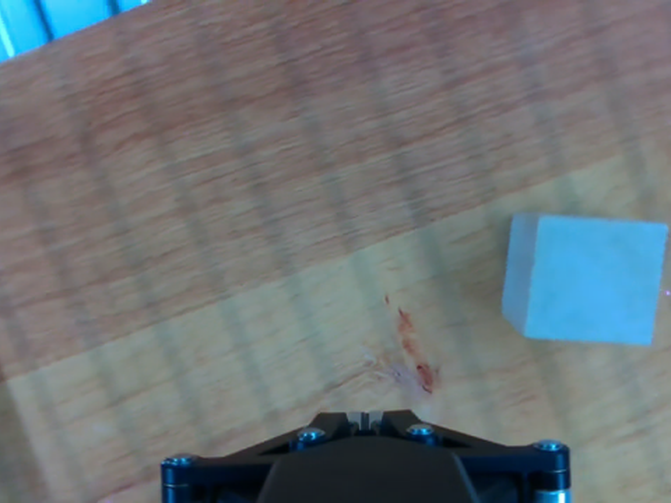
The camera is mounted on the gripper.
The distance from the camera to the spot at (104, 343) is 36.7 cm.
The camera sees the spot at (378, 189) at a depth of 34.6 cm.
The camera sees the spot at (594, 319) at a depth of 28.5 cm.
